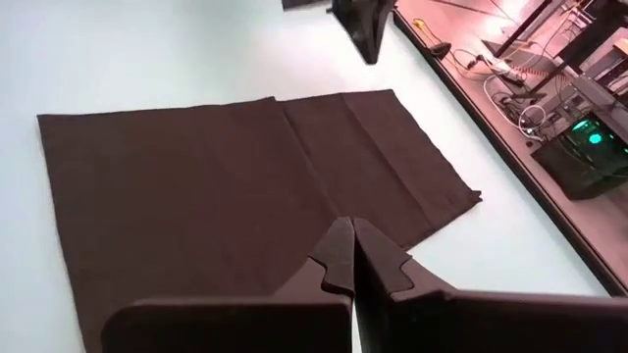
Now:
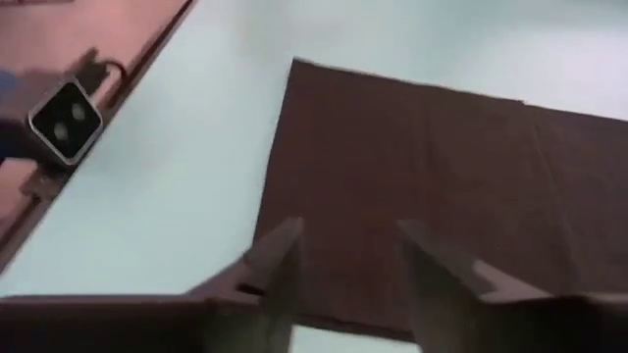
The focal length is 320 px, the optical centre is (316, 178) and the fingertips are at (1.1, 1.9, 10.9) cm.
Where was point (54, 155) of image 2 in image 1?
out of view
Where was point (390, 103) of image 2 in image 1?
[162, 134]
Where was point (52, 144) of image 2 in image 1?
out of view
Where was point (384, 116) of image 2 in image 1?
[161, 149]
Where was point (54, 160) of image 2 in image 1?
out of view
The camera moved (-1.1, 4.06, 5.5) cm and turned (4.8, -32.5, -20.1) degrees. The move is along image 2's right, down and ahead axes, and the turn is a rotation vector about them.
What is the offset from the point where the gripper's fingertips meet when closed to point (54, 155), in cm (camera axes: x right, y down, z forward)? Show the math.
Match in image 1: out of view, so can't triangulate
Estimated depth ≈ 20.5 cm
Right of the camera ≈ -17.1 cm
Down from the camera ≈ -1.5 cm
Offset = (right, down, depth) - fingertips = (-17.1, -1.5, 20.5) - (1.1, 1.9, 10.9) = (-18.2, -3.4, 9.6) cm
If I closed now, would that point be between the fingertips? no
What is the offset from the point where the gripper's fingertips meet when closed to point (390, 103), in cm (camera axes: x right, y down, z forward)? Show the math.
Match in image 1: (162, 134)
Lens distortion: small
Without the rotation = (162, 134) rotated by (-4.8, 32.5, 20.1) degrees = (369, 149)
Parallax in y = 149 - 103 = 46 px
Pixels from centre = 149 - 178 = -29 px
Depth = (focal length * move down - pixels from centre * move ahead) / parallax = (320 * 4.06 - (-29) * 5.5) / 46 = (1299.2 - (-159.5)) / 46 = 1458.7 / 46 = 31.7 cm
Right of the camera = (x - centre x) * depth / focal length = (390 - 316) * 31.7 / 320 = 7.3 cm
Down from the camera = (y - centre y) * depth / focal length = (103 - 178) * 31.7 / 320 = -7.4 cm
Offset = (right, down, depth) - fingertips = (7.3, -7.4, 31.7) - (1.1, 1.9, 10.9) = (6.2, -9.3, 20.8) cm
If I closed now, would that point be between the fingertips? no
